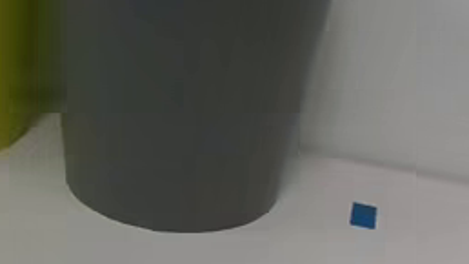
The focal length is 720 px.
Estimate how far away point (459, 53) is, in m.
0.579
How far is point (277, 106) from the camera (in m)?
0.455
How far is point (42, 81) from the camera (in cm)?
62.1
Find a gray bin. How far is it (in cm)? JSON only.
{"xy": [189, 30], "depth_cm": 40.1}
